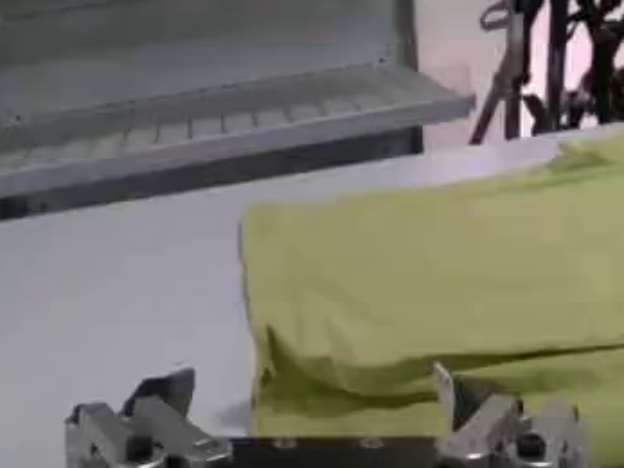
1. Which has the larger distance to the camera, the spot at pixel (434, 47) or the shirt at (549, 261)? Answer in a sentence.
That would be the spot at pixel (434, 47).
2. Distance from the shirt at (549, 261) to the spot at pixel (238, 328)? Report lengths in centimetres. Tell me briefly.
Straight line: 19.0 cm.
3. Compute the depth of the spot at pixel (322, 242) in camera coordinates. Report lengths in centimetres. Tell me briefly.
Depth: 41.7 cm.
